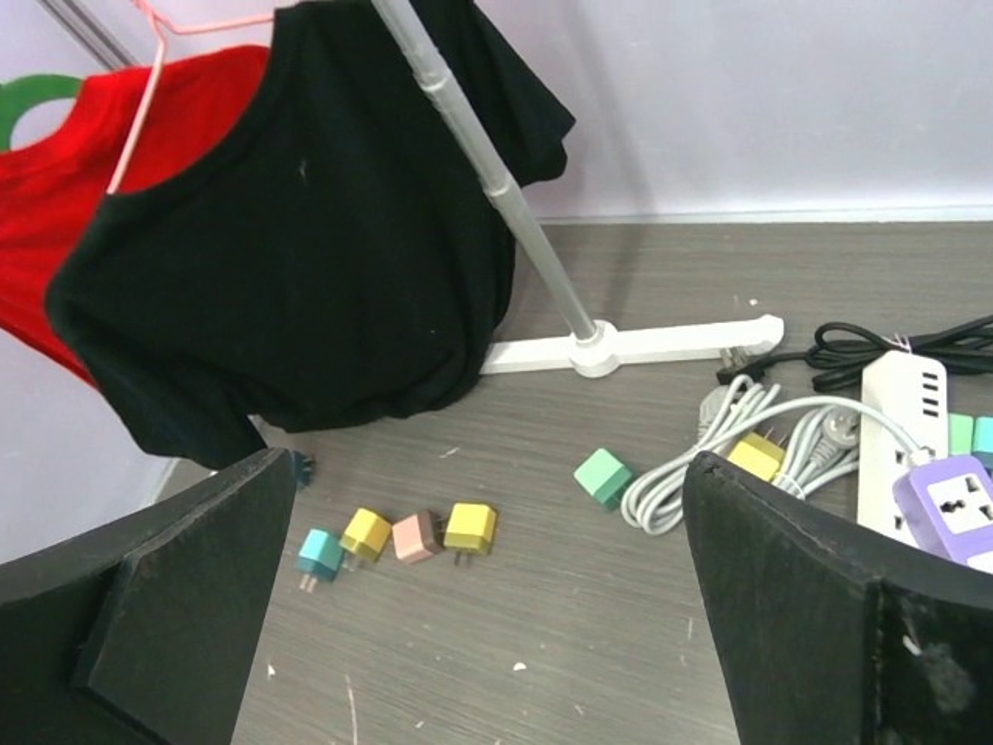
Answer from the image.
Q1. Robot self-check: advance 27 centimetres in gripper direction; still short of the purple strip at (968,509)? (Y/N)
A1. N.

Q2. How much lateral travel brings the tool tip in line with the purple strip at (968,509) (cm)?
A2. Laterally, the purple strip at (968,509) lies away from the gripper tips by 31.3 centimetres right.

